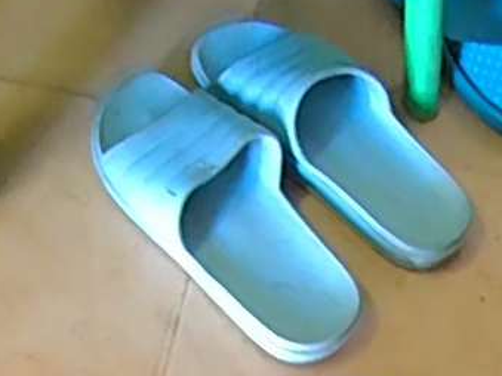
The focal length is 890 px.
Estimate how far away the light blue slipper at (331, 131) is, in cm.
58.9
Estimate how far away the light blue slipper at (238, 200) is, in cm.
56.7
